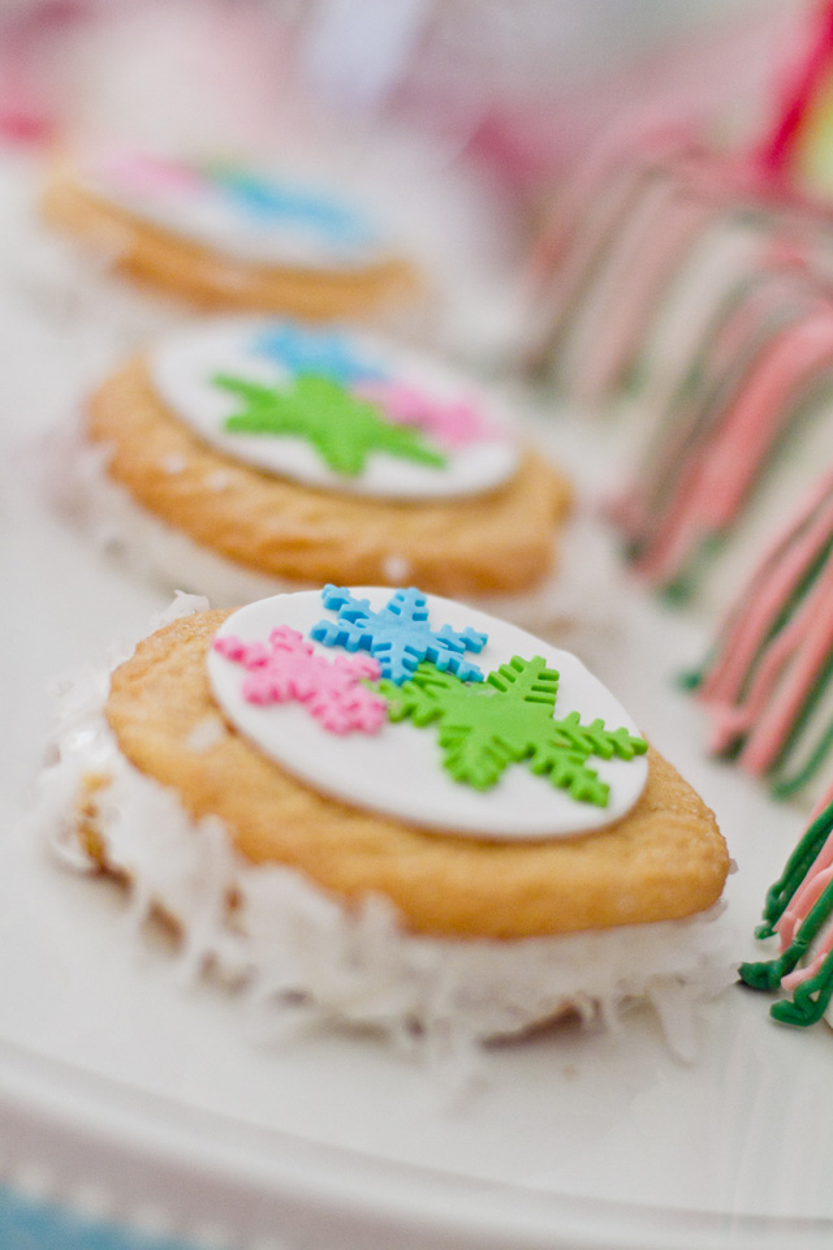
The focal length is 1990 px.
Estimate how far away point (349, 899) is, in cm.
19.1
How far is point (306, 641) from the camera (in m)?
0.216
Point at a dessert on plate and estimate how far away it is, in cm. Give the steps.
Location: (395, 819)
Edge pixels: (67, 720), (712, 913)
Size in the image = sqrt((712 - 67)^2 + (913 - 720)^2) = 673 px
Real size ≈ 6.8 cm
Depth = focal length * real size / size in the image = 1990 * 6.8 / 673 = 20.1 cm
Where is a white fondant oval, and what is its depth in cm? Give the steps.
Location: (411, 748)
Edge pixels: (208, 673), (638, 794)
Size in the image = sqrt((638 - 208)^2 + (794 - 673)^2) = 447 px
Real size ≈ 4.5 cm
Depth = focal length * real size / size in the image = 1990 * 4.5 / 447 = 20.0 cm
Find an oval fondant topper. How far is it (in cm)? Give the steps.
Location: (430, 711)
Edge pixels: (215, 645), (644, 781)
Size in the image = sqrt((644 - 215)^2 + (781 - 645)^2) = 450 px
Real size ≈ 4.7 cm
Depth = focal length * real size / size in the image = 1990 * 4.7 / 450 = 20.8 cm
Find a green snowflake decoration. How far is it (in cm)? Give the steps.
Location: (509, 728)
Edge pixels: (379, 686), (642, 754)
Size in the image = sqrt((642 - 379)^2 + (754 - 686)^2) = 272 px
Real size ≈ 2.8 cm
Depth = focal length * real size / size in the image = 1990 * 2.8 / 272 = 20.5 cm
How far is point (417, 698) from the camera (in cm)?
20.9
